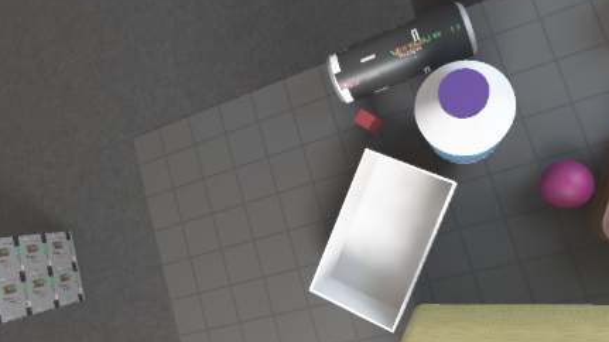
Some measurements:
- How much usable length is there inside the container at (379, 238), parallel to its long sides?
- 0.138 m
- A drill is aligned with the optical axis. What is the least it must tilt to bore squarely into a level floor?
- 17°
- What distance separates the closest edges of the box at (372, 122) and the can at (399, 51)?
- 0.017 m
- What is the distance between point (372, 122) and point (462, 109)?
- 0.160 m
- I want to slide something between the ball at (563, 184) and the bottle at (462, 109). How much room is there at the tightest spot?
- 0.044 m
